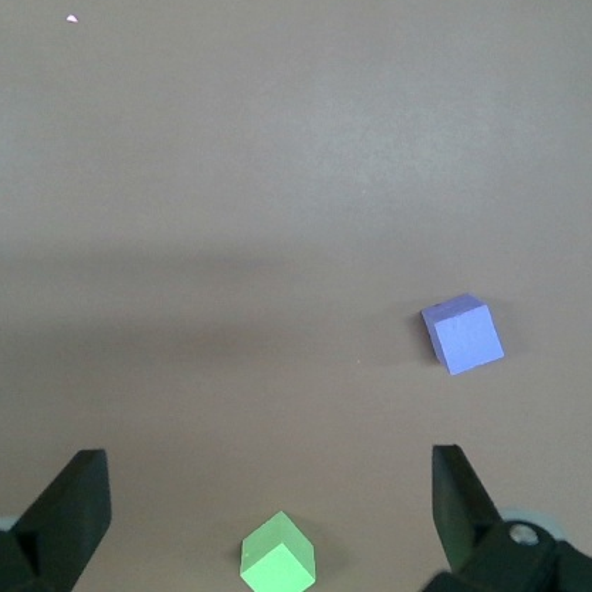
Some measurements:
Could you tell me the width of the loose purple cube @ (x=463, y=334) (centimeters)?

About 6.6 cm across.

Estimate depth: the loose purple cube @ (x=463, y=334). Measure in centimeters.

56.1 cm or so.

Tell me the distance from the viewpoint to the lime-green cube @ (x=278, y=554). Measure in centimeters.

The depth is 58.9 cm.

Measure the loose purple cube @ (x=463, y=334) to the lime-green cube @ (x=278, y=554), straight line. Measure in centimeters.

Straight line: 30.9 cm.

